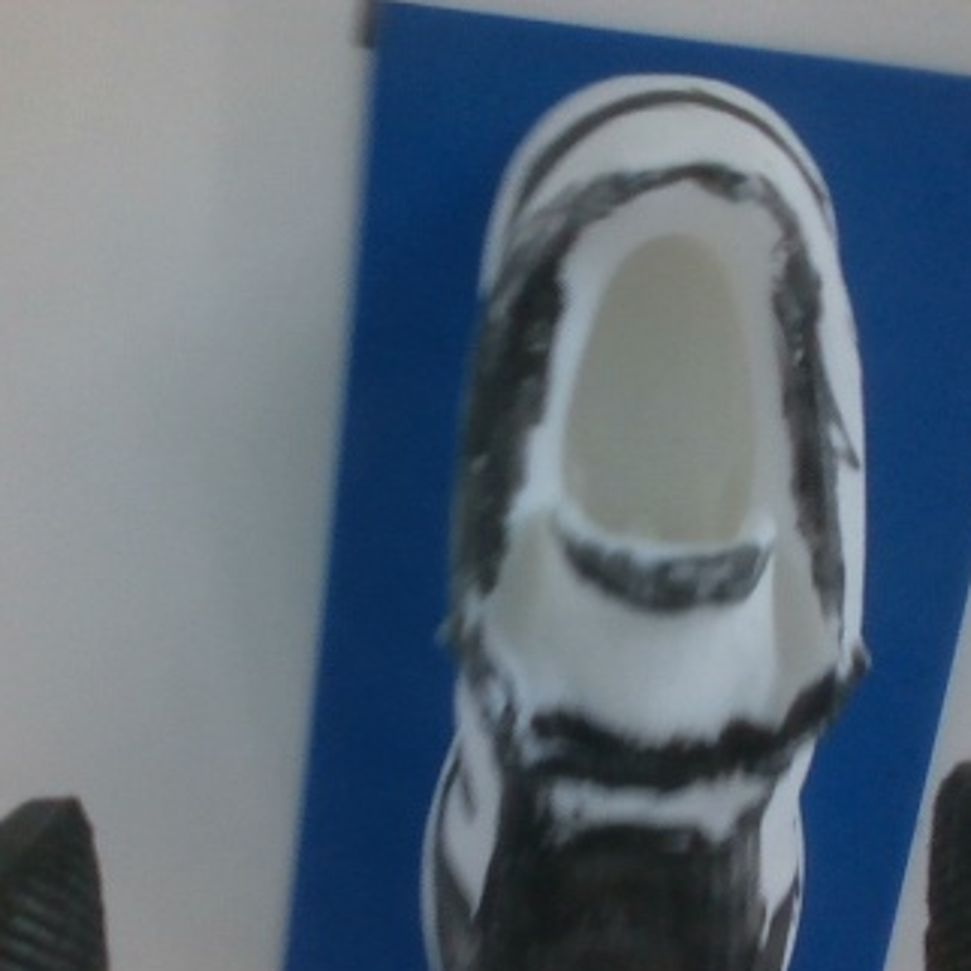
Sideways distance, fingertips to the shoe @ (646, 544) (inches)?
0.5 inches right, approximately.
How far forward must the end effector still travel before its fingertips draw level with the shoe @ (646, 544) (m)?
0.033 metres ahead.
